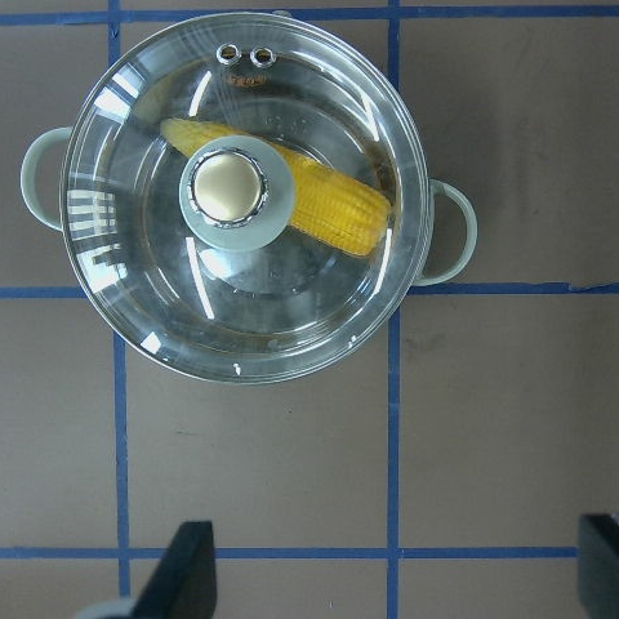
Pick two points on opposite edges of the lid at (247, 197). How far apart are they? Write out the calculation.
Physical span ~ 23.9 cm
Opposite edges: (64, 216), (426, 180)
Span in the image = sqrt((426 - 64)**2 + (216 - 180)**2) = 364 px
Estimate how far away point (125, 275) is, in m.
0.423
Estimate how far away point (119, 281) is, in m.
0.417
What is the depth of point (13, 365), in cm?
52.9
